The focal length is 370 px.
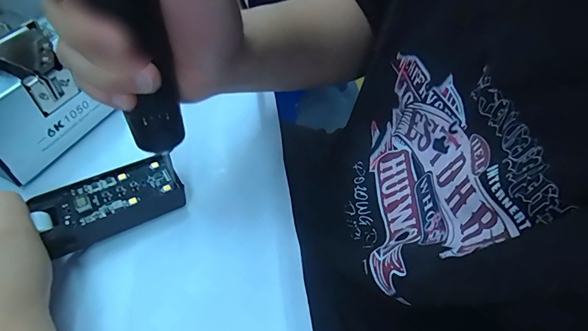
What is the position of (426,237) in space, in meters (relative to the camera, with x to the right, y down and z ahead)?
(0.095, 0.052, 0.266)

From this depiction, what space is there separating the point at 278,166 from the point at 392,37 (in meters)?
0.15

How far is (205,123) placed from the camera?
34.2cm

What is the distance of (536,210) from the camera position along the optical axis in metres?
0.19

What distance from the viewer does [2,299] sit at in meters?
0.19

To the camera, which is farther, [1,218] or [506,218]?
[1,218]

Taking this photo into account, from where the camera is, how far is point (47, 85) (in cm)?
29.1

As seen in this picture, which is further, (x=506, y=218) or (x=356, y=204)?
(x=356, y=204)

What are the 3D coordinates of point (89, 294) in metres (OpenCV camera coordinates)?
(-0.140, 0.088, 0.253)

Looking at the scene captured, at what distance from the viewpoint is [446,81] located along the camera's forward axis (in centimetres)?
25.3

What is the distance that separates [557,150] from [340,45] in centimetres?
21.3

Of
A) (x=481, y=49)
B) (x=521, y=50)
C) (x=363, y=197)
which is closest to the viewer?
(x=521, y=50)

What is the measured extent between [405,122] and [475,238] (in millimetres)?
121

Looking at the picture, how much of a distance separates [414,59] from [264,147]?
0.15 m

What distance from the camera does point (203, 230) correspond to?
11.66 inches

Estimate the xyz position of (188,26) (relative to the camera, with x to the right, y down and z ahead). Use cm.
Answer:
(-5.9, -7.7, 20.5)

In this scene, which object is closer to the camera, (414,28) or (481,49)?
(481,49)

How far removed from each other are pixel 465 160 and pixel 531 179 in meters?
0.06

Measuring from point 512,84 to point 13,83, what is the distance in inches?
13.14

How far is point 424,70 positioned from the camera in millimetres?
272

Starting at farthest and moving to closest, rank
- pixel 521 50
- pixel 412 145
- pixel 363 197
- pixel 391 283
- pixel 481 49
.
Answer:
1. pixel 363 197
2. pixel 412 145
3. pixel 391 283
4. pixel 481 49
5. pixel 521 50

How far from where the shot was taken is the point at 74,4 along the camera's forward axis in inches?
6.39

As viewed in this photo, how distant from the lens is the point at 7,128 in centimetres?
27.8
